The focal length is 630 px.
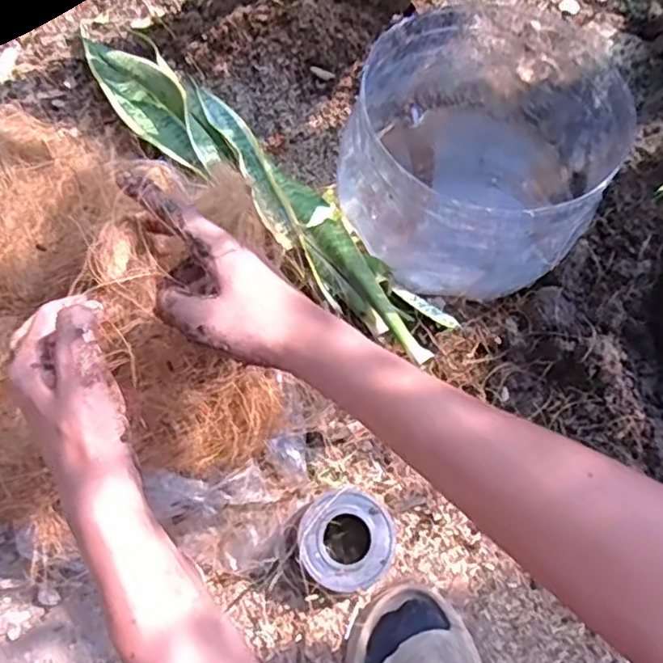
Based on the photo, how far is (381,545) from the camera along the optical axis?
539 mm

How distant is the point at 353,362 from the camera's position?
35.8cm

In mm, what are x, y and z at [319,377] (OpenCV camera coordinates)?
(-7, 27, 371)

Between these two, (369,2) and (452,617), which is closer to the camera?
(452,617)

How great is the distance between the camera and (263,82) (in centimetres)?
72.1

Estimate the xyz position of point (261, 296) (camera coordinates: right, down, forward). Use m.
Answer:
(-0.042, -0.021, 0.380)

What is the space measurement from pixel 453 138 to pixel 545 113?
12.5 cm

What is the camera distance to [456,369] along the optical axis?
0.587 meters

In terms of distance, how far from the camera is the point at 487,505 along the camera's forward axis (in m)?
0.324

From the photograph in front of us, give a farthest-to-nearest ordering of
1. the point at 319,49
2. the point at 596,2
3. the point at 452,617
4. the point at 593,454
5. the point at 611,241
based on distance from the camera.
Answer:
1. the point at 596,2
2. the point at 319,49
3. the point at 611,241
4. the point at 452,617
5. the point at 593,454

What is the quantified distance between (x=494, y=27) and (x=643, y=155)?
9.88 inches

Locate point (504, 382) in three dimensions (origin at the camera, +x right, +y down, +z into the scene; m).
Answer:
(0.164, 0.048, 0.595)

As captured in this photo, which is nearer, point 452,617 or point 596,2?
point 452,617

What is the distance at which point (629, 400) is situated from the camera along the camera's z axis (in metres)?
0.568

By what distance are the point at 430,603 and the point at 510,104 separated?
0.518 metres

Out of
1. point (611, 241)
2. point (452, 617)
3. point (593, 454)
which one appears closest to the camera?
point (593, 454)

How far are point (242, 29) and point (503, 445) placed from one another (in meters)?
0.611

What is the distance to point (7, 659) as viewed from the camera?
55.1 centimetres

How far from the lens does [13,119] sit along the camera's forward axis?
25.31 inches

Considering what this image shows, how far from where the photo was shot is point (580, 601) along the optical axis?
299 millimetres

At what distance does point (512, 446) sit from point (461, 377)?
27.9 centimetres

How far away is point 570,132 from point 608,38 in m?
0.224

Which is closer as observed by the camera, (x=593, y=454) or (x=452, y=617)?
(x=593, y=454)
